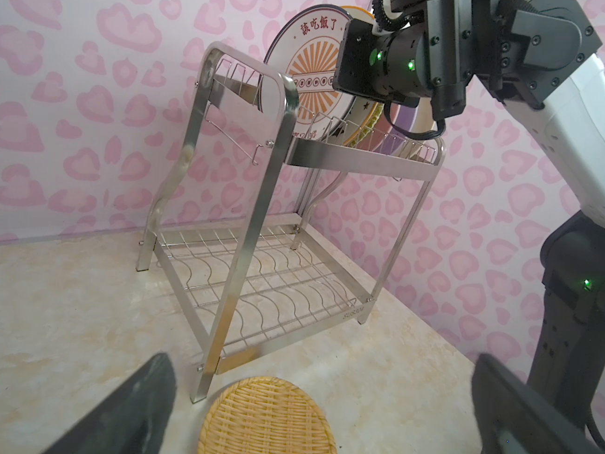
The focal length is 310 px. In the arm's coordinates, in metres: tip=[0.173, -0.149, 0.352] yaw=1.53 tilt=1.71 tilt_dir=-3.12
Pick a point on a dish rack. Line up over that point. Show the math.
Dish rack: pixel (360, 158)
Going straight down, the gripper lands: below the picture
Error right in the picture ~ 0.050 m
Error up in the picture ~ 0.322 m
Picture right, in the arm's axes = (cos(yaw), sin(yaw)) = (cos(1.53), sin(1.53)) = (0.041, 0.999)
Picture up, in the arm's axes = (-sin(yaw), cos(yaw)) = (-0.999, 0.041)
Move = error right * picture right + error up * picture up = 0.050 * (0.041, 0.999) + 0.322 * (-0.999, 0.041) = (-0.320, 0.063) m
Target = tip + move = (0.173, -0.149) + (-0.320, 0.063) = (-0.147, -0.086) m
Distance to move = sqrt((-0.320)**2 + 0.063**2) = 0.326 m
Lined up before the move (within 0.02 m)? 0.326 >= 0.02, so no
